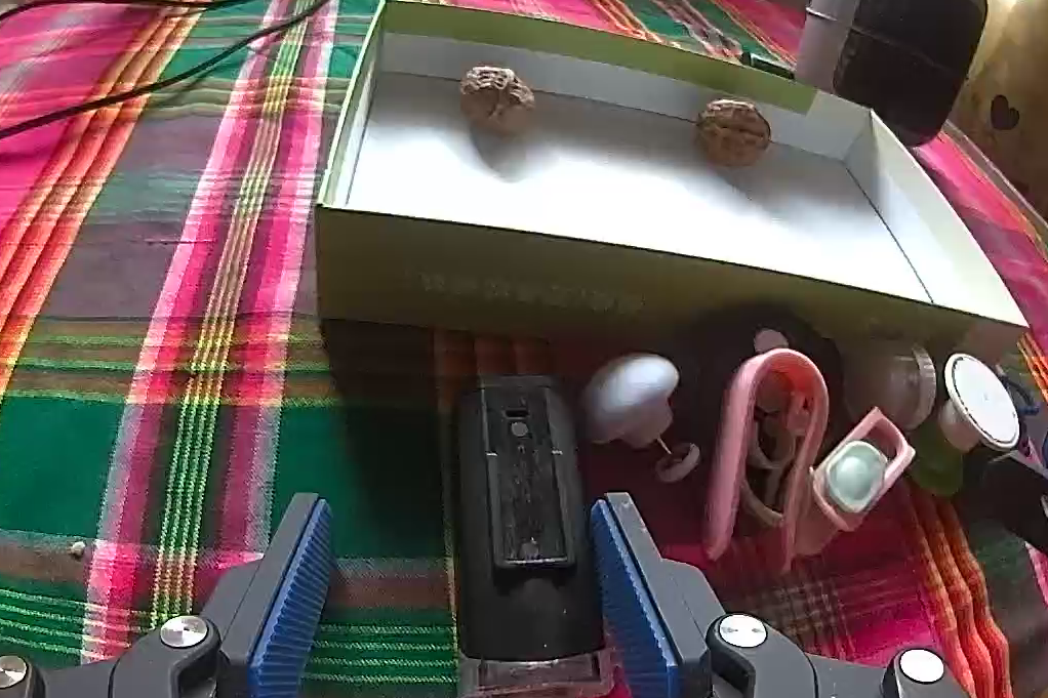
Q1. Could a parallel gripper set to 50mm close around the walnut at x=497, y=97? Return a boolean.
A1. True

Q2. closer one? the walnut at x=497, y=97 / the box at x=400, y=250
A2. The box, it seems.

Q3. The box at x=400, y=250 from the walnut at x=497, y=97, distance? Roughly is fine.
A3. The distance is about 10cm.

